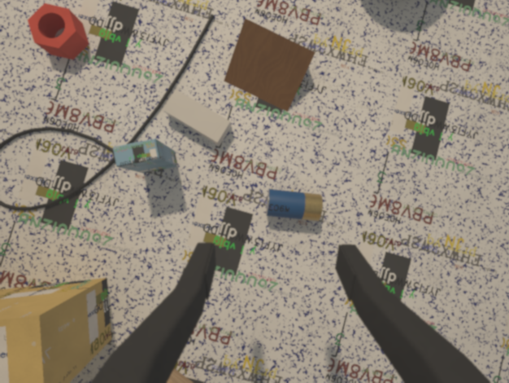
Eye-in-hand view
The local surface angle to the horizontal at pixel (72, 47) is 90 degrees.
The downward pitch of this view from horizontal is 88 degrees.
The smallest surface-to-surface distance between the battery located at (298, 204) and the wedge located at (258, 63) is 8.2 cm.
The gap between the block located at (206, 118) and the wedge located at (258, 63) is 3.6 cm.
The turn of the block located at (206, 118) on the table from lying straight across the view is 31 degrees.
